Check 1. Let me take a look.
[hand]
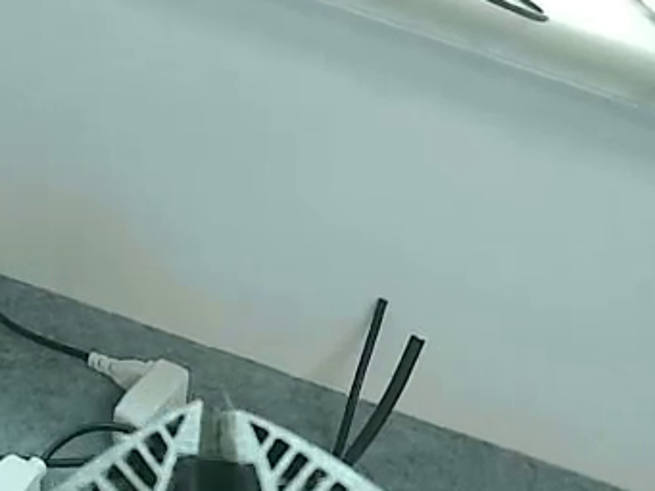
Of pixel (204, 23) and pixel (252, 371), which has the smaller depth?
Going with pixel (204, 23).
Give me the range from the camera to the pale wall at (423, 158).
44.2 cm, roughly.
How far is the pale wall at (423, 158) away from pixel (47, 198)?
I'd say 22.3 cm.
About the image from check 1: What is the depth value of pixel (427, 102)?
Somewhere near 42.4 cm.
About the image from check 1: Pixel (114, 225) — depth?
I'd estimate 50.6 cm.
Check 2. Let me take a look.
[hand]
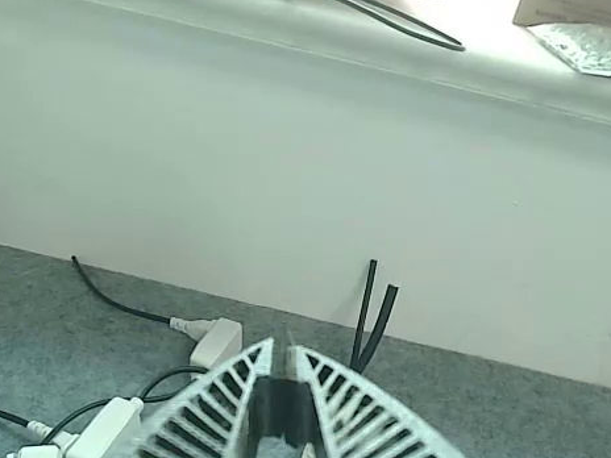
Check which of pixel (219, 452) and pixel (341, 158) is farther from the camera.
pixel (341, 158)
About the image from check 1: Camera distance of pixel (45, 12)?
The camera is 44.0 cm from pixel (45, 12).
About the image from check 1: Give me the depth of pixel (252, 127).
It's 45.1 cm away.
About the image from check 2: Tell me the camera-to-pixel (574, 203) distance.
The camera is 41.3 cm from pixel (574, 203).
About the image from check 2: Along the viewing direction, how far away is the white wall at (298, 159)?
43.9 cm from the camera.
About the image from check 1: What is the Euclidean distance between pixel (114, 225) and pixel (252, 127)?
Close to 11.4 cm.
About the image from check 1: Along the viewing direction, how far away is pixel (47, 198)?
I'd estimate 50.4 cm.
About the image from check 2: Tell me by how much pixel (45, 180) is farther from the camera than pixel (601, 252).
Estimated 6.8 cm.
